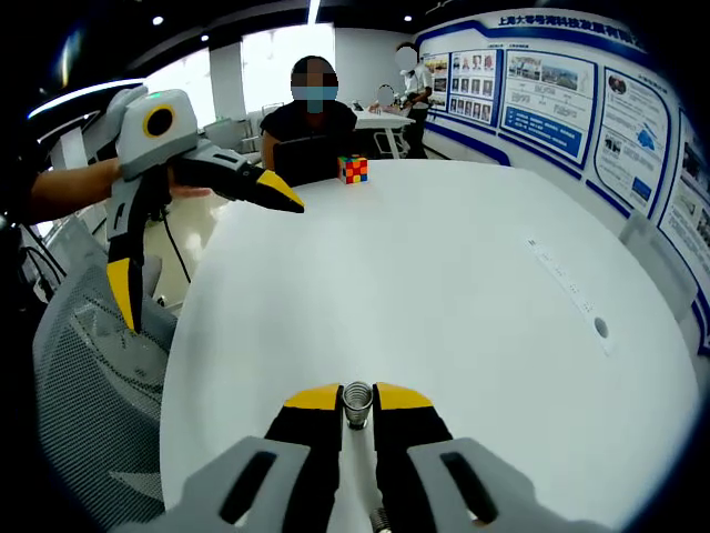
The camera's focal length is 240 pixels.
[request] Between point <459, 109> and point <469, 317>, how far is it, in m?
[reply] About 3.514 m.
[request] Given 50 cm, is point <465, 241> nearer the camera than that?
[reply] yes
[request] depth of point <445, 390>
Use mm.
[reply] It's about 186 mm away.
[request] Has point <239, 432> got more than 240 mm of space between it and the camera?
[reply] no
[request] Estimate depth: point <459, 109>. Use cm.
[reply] Approximately 247.3 cm.
